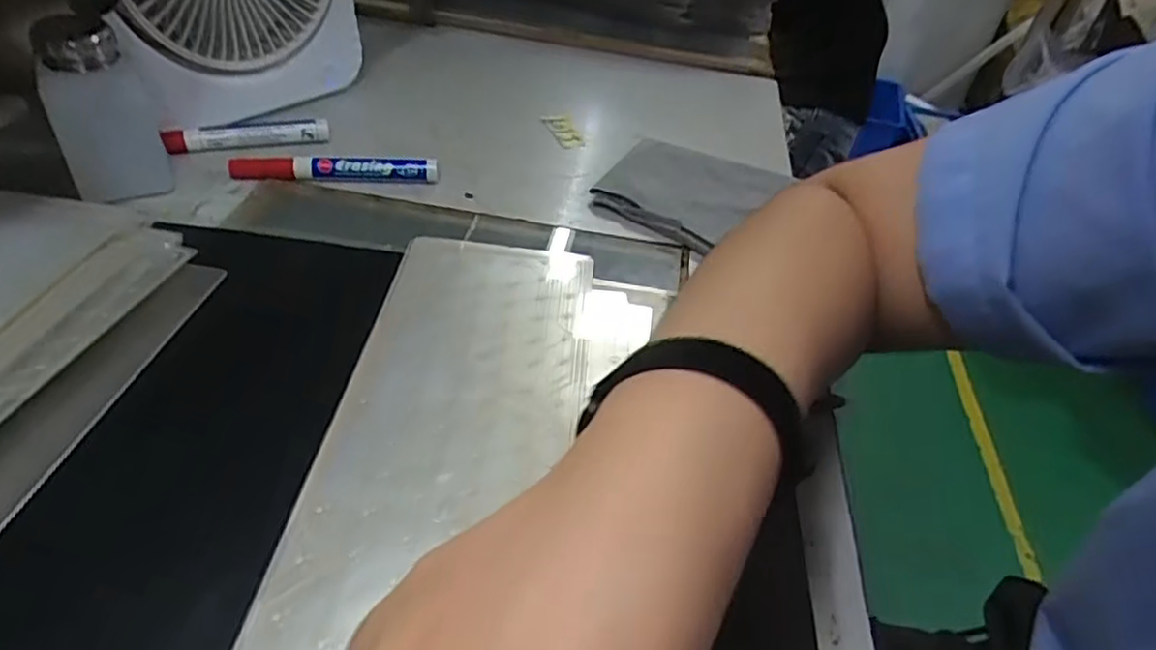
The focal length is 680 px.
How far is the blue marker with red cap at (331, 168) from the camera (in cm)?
47.4
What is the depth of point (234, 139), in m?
0.49
